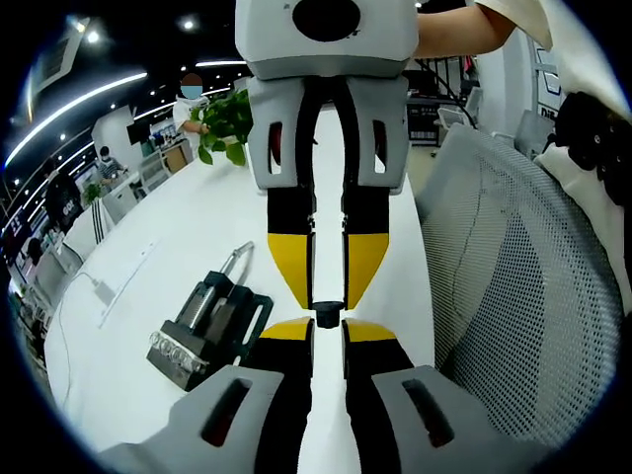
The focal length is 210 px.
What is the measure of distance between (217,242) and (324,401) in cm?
32.8

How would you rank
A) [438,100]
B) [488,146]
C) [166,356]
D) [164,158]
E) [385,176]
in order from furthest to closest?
[164,158], [438,100], [488,146], [166,356], [385,176]

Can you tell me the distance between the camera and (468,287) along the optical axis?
188 millimetres

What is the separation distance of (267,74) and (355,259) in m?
0.10

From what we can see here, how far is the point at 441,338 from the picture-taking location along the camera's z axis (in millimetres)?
183

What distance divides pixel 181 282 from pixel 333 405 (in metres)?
0.30

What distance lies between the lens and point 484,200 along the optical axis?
0.633 ft

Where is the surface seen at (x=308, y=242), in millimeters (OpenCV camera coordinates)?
(-7, 6, 104)

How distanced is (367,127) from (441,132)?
2.82m

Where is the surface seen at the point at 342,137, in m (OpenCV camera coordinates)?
(0.074, -0.365, 0.763)

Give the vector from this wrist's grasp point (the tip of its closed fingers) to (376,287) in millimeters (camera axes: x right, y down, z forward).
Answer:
(60, 9, 121)

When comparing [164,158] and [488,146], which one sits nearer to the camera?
[488,146]

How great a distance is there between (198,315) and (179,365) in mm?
69

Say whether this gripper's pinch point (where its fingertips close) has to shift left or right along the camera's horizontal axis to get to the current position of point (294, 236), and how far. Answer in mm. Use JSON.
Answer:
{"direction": "left", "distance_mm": 18}

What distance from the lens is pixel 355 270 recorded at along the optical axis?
0.11 metres

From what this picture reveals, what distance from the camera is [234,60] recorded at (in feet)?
11.96

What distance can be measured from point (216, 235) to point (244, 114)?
1.411 ft

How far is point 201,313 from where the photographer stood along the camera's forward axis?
0.650ft

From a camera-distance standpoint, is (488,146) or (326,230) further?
(326,230)

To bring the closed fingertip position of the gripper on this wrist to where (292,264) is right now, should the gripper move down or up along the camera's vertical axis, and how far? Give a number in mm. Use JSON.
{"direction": "up", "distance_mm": 41}

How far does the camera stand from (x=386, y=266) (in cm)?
25.8

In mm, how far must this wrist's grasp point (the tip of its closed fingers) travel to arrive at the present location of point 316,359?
96

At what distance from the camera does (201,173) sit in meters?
0.80

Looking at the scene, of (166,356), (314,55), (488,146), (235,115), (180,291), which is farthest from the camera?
(235,115)

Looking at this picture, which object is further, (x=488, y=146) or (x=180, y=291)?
(x=180, y=291)

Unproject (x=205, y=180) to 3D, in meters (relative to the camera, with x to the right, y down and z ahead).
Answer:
(-0.456, -0.196, 0.702)

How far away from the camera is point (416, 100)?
1.97 m
